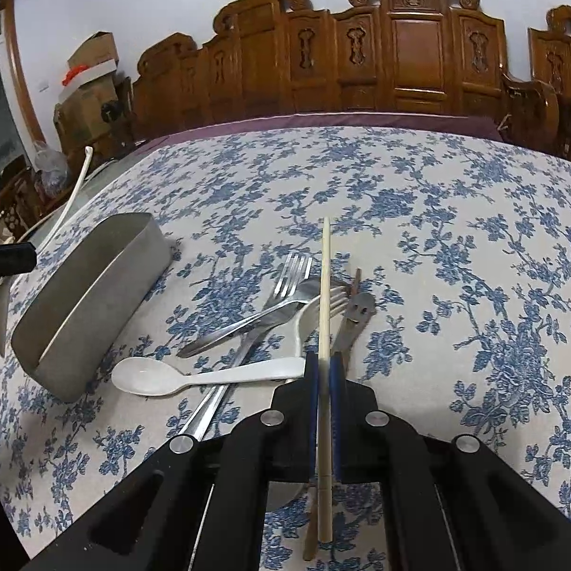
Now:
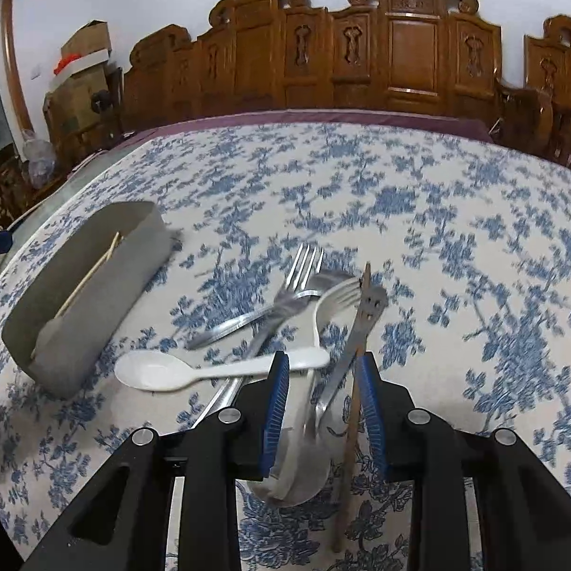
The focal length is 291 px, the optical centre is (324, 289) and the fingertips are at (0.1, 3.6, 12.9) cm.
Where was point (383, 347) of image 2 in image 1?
[368, 356]
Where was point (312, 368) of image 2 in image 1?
[290, 378]
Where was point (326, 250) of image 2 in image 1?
[317, 257]
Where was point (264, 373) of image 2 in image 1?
[248, 381]
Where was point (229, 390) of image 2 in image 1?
[215, 397]
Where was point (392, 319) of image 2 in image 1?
[379, 327]
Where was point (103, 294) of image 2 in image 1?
[105, 303]
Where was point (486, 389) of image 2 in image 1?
[476, 402]
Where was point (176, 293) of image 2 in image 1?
[172, 302]
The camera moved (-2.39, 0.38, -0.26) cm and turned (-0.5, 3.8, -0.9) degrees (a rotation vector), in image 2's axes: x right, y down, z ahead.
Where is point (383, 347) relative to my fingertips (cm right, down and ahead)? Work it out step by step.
Match in image 1: (368, 356)
Lens distortion: small
Without the rotation = (368, 356) rotated by (0.5, -3.8, 0.9) degrees = (347, 353)
Parallax in x = 347 − 383 = -36 px
Pixels from centre = 347 − 324 = 23 px
Depth = (focal length × move right − pixels from centre × move ahead) / parallax = (291 × (-2.39) − 23 × (-0.26)) / (-36) = (-695.49 − (-5.98)) / (-36) = -689.51 / (-36) = 19.2 cm
Right of the camera ≈ 4.0 cm
Down from the camera ≈ 3.9 cm
Offset = (right, down, depth) − fingertips = (4.0, 3.9, 19.2) − (0.1, 3.6, 12.9) = (3.9, 0.3, 6.3) cm
Between the fingers? no
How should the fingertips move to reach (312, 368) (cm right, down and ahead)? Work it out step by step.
Match in image 1: (290, 378)
Lens distortion: small
Without the rotation = (290, 378) rotated by (0.5, -3.8, 0.9) degrees = (269, 375)
Parallax in x = 269 − 312 = -43 px
Pixels from centre = 269 − 324 = -55 px
Depth = (focal length × move right − pixels from centre × move ahead) / parallax = (291 × (-2.39) − (-55) × (-0.26)) / (-43) = (-695.49 − 14.3) / (-43) = -709.79 / (-43) = 16.5 cm
Right of the camera = (x − centre x) × depth / focal length = (312 − 324) × 16.5 / 291 = -0.7 cm
Down from the camera = (y − centre y) × depth / focal length = (368 − 289) × 16.5 / 291 = 4.5 cm
Offset = (right, down, depth) − fingertips = (-0.7, 4.5, 16.5) − (0.1, 3.6, 12.9) = (-0.8, 0.9, 3.6) cm
Between the fingers? no
